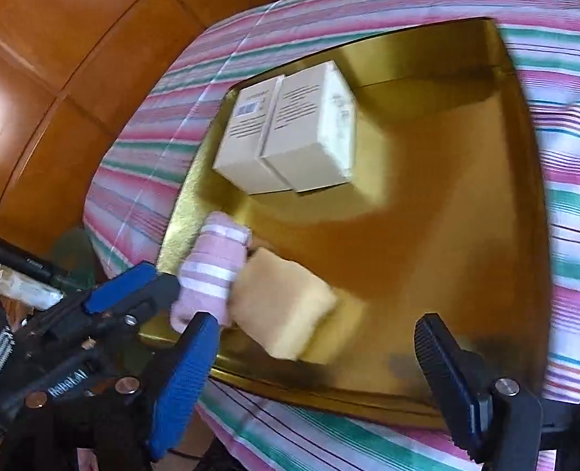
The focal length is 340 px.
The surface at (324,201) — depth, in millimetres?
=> 269 millimetres
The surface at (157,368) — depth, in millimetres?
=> 85 millimetres
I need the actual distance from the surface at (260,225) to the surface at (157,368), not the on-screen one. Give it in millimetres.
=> 209 millimetres
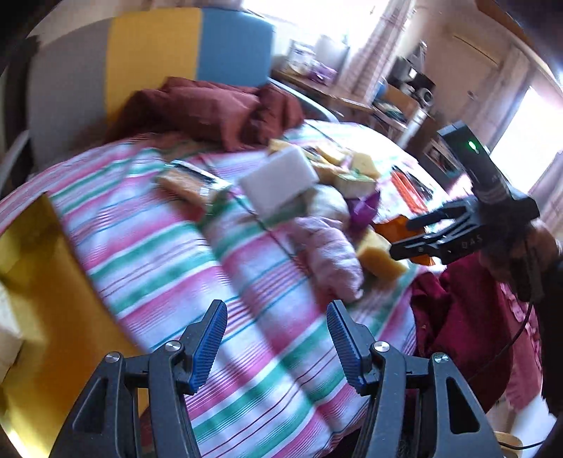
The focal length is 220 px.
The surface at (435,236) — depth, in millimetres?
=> 179 millimetres
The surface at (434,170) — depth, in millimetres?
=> 1896 millimetres
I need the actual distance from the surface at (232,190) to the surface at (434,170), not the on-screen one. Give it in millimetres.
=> 2581 millimetres
